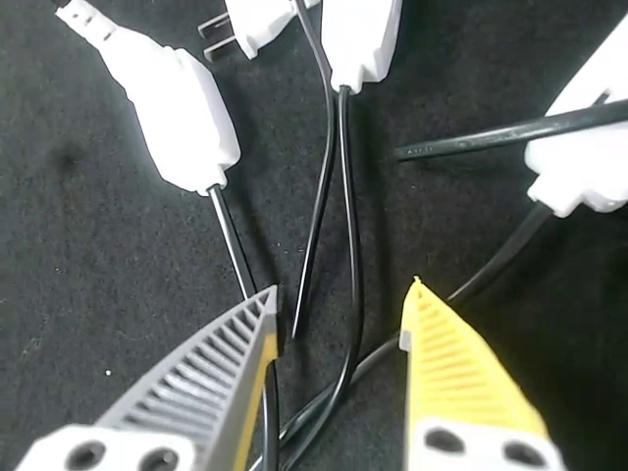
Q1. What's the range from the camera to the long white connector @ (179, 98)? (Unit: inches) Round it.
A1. The estimated depth of the long white connector @ (179, 98) from the camera is 6 in.

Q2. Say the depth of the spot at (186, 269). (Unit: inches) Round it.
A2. Measured from the camera, the spot at (186, 269) is 7 in away.

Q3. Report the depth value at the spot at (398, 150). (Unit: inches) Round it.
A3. Measured from the camera, the spot at (398, 150) is 6 in away.

